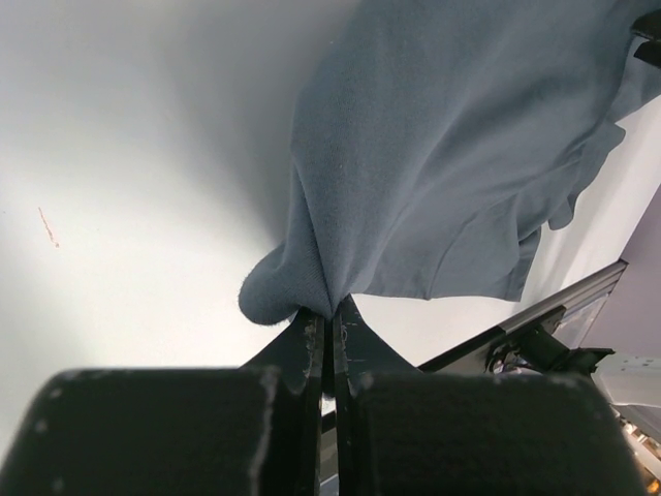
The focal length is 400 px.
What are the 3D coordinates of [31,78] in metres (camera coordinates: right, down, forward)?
(-0.136, -0.076, 0.179)

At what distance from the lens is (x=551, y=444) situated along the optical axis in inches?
1.18

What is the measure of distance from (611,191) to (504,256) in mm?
249

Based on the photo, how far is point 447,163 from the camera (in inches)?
13.22

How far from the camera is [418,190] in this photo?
335 millimetres

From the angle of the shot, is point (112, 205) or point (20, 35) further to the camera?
point (112, 205)

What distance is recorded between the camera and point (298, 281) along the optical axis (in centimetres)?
12.0

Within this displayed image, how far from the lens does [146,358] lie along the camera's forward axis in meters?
0.291

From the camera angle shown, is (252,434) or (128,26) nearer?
(252,434)

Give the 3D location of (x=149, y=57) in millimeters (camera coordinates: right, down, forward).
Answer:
(-92, -94, 199)

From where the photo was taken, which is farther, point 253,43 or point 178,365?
point 178,365

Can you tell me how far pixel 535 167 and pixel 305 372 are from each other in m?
0.409

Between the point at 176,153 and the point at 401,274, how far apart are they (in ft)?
0.824

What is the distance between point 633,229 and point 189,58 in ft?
2.717

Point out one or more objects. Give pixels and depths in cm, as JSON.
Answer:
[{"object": "grey t-shirt", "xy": [444, 155], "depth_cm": 33.2}]

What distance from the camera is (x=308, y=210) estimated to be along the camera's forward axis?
0.444ft

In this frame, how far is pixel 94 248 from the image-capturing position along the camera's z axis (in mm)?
232

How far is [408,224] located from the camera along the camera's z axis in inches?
14.51
